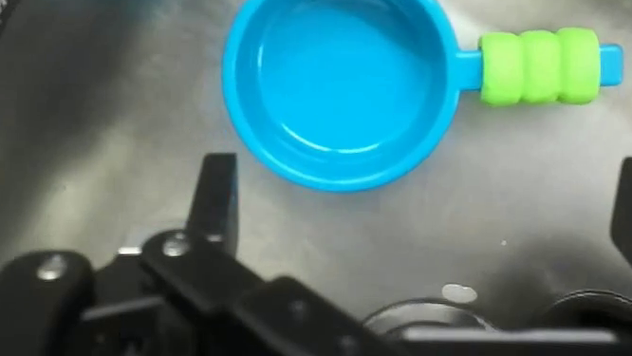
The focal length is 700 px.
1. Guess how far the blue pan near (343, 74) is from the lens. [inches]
14.9 in
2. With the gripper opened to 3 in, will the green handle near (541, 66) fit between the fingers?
yep
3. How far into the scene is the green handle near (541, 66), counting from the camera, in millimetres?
320 mm
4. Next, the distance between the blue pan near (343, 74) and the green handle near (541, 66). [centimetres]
10.5 cm
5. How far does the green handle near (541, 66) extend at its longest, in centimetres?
5.2 cm
